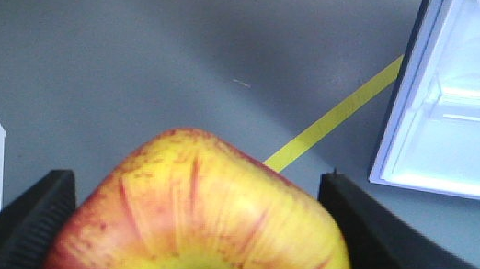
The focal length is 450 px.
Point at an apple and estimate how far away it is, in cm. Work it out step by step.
Location: (193, 234)
Edge pixels: (63, 227), (337, 227)
Apparent size = 337 - 63 = 274 px
Physical size ≈ 5.5 cm
Distance = focal length × physical size / apparent size = 450 × 5.5 / 274 = 9.0 cm
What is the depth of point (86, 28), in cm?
186.1
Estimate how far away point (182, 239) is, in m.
0.086
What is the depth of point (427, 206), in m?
1.196
